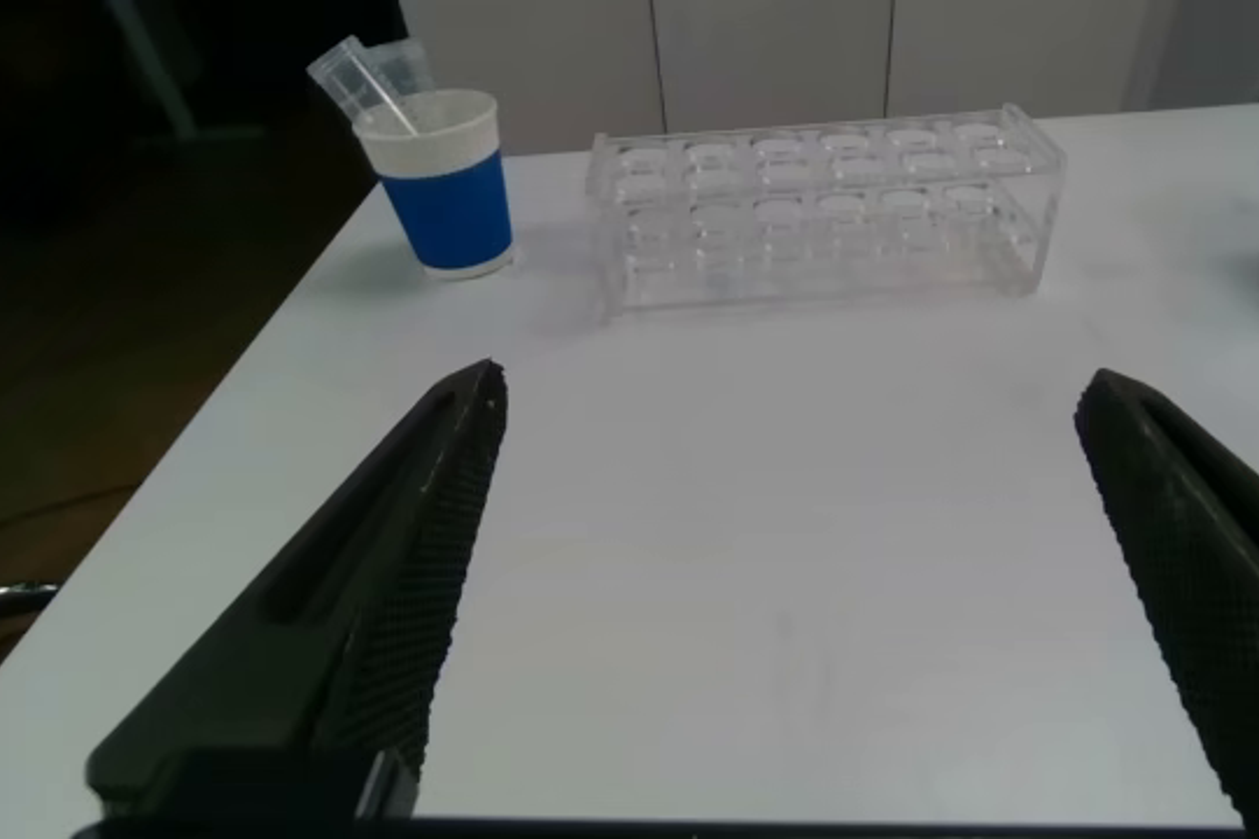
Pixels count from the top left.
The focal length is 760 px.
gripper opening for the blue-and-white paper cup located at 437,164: 6.3 centimetres
